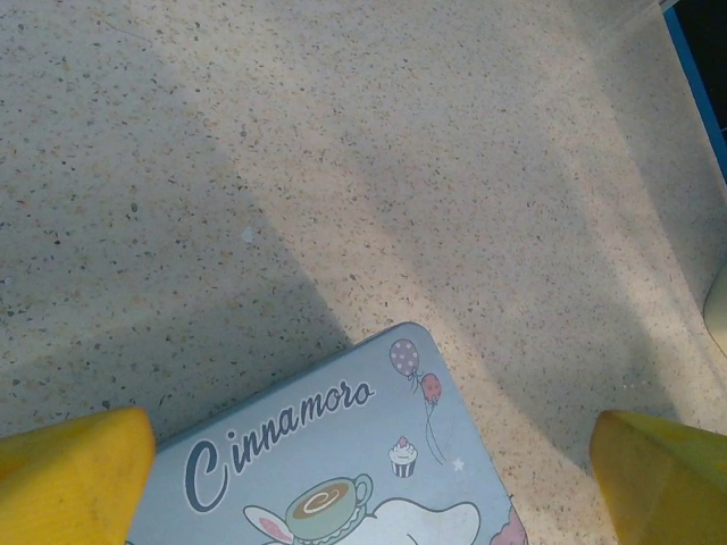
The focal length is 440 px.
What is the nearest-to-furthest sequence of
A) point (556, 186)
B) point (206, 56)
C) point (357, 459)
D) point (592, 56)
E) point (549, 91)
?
point (357, 459) < point (206, 56) < point (556, 186) < point (549, 91) < point (592, 56)

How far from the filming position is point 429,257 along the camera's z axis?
12.93 inches

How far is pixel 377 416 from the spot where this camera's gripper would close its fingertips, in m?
0.104

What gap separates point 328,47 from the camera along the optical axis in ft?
1.128

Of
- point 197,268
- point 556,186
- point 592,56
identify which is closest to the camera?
point 197,268

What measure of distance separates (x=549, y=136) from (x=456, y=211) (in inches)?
6.54

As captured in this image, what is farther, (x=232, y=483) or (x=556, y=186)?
(x=556, y=186)

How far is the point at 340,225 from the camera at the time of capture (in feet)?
0.991

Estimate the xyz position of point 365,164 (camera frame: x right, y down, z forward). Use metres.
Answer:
(0.001, -0.080, 0.327)

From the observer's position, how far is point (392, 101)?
358 mm

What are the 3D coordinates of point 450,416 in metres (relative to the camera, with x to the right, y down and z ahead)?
(0.041, 0.068, 0.209)

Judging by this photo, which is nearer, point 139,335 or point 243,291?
point 139,335

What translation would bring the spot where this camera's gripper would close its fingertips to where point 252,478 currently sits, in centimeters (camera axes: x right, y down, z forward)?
(-4.2, 4.3, 7.1)

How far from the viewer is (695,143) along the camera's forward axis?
22.99 inches

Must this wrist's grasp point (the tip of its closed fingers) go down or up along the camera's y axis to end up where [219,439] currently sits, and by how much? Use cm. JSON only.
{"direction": "down", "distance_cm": 2.8}

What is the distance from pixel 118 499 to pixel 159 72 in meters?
0.269

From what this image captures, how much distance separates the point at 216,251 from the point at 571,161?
1.195ft

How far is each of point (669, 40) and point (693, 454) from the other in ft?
2.592

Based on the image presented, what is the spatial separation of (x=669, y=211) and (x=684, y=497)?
54.0 centimetres

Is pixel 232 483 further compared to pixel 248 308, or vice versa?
pixel 248 308

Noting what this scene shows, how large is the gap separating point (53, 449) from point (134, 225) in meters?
0.195

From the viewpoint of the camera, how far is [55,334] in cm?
21.2

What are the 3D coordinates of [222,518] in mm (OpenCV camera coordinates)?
(-50, 88, 156)

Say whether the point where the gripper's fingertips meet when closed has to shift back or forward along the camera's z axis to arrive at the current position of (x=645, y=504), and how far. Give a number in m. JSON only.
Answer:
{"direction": "back", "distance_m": 0.017}

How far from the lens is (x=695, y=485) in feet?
0.214

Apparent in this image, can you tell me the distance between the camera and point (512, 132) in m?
0.416

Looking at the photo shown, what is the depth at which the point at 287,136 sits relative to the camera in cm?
30.4
